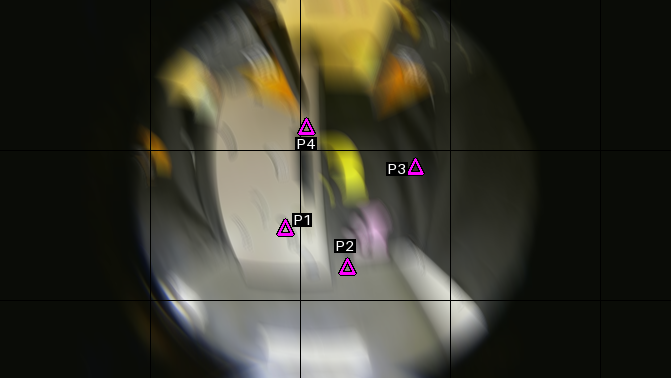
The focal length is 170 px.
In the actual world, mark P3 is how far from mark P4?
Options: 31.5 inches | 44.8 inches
31.5 inches
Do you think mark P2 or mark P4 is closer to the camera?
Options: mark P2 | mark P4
mark P4
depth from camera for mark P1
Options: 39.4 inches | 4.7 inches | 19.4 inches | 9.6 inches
19.4 inches
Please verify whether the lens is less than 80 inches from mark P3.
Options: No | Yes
Yes
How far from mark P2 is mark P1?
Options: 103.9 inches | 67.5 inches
103.9 inches
